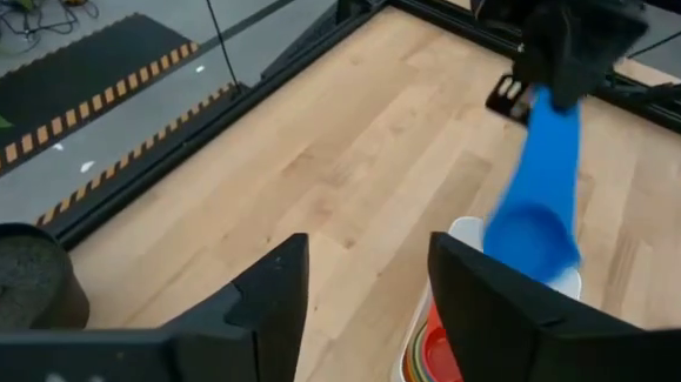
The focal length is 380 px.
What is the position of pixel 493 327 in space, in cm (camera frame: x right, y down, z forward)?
(2.8, 2.5, 7.1)

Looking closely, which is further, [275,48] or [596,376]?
[275,48]

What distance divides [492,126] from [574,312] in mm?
613

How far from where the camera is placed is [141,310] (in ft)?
1.315

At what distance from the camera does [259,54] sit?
2129mm

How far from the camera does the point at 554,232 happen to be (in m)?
0.231

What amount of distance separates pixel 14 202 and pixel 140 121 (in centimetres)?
59.3

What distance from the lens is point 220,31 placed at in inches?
87.24

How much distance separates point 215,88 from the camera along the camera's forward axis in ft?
6.422

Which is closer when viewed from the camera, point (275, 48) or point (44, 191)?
point (44, 191)

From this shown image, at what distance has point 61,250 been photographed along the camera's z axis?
0.336 metres

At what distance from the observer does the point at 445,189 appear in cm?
53.8

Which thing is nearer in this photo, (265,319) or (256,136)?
(265,319)

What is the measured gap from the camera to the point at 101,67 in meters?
1.866

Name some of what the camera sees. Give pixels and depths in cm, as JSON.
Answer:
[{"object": "stacked cups", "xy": [441, 366], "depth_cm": 34.2}]

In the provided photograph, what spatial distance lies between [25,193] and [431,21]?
66.37 inches

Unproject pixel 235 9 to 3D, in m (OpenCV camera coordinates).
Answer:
(-0.655, -1.133, 2.349)

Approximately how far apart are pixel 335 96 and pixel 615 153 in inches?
18.27
